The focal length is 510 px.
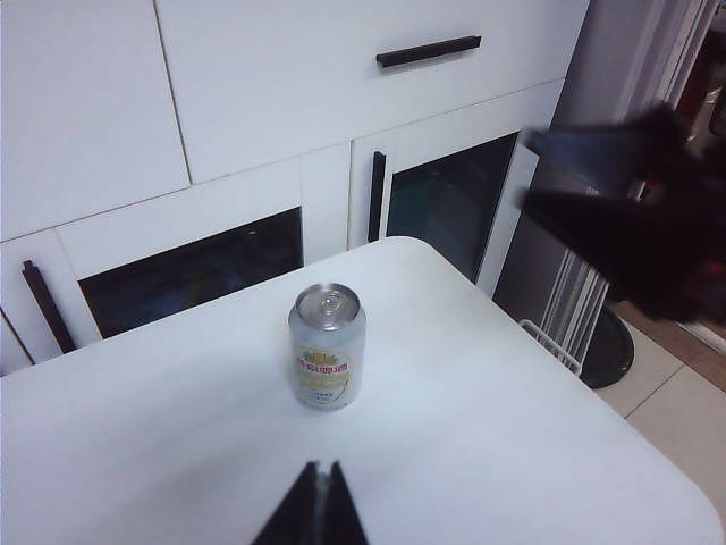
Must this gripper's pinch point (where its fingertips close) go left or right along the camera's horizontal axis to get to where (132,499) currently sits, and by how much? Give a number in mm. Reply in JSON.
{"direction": "left", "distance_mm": 185}

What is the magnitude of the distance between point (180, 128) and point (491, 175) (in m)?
0.544

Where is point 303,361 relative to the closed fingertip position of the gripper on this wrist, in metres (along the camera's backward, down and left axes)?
(-0.343, 0.037, 0.050)

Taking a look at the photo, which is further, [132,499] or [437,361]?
[437,361]

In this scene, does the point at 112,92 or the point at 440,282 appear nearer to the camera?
the point at 112,92

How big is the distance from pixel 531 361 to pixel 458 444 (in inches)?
5.26

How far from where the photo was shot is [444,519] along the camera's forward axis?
0.421m

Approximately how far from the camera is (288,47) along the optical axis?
0.509 metres

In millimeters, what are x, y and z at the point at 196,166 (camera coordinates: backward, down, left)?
(-530, -110, 180)

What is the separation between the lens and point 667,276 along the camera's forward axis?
0.229 metres

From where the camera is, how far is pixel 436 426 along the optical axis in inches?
19.02

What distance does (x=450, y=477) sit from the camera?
0.448 meters

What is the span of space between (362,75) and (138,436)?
17.12 inches

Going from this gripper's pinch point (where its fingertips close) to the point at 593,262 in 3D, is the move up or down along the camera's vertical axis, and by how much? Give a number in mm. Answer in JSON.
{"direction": "up", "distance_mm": 43}

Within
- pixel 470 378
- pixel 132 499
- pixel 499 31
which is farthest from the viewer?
pixel 499 31

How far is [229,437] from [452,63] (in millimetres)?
509

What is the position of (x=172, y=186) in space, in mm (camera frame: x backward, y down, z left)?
(-527, -89, 204)

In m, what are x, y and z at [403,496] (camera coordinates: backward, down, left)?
(-0.433, 0.187, -0.026)

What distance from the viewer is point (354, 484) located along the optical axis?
17.25 inches

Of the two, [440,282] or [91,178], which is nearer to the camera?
[91,178]

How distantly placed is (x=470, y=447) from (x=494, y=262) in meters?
0.638

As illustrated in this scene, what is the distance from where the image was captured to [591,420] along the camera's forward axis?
49.9 centimetres

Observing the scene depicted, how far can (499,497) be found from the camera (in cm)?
43.7

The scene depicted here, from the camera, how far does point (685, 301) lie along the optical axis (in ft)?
0.745

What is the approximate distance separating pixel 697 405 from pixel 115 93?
5.199 ft

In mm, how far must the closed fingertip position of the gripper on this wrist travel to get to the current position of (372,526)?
359

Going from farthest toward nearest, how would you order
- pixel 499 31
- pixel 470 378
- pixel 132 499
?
pixel 499 31
pixel 470 378
pixel 132 499
